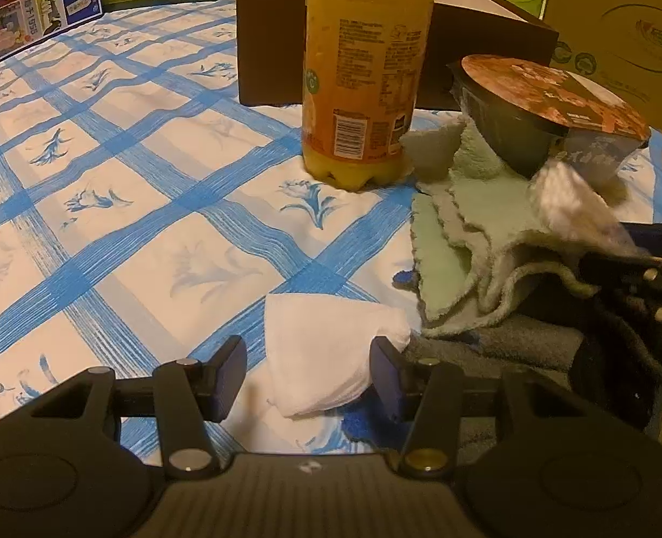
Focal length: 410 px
How far does the camera sit from the dark open box at column 271, row 44 (inches)? No need to be exact. Answer in JSON.
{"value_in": 13}
Estimate the real-world distance between the dark open box at column 271, row 44 and the spot at pixel column 21, row 37. Use inches. No need to be exact. Answer in JSON.
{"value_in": 24}
whether the folded white tissue at column 328, row 358 is farther from the viewer than the crumpled green towel at column 466, row 234
Answer in JSON.
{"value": false}
Give me the range from the camera to the instant noodle bowl at column 547, row 114. Use inches. No need to be exact. Answer in JSON.
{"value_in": 10}
Pick the nearer of the spot at pixel column 21, row 37 and the grey cloth at column 498, row 342. Answer in JSON.
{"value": "grey cloth at column 498, row 342"}
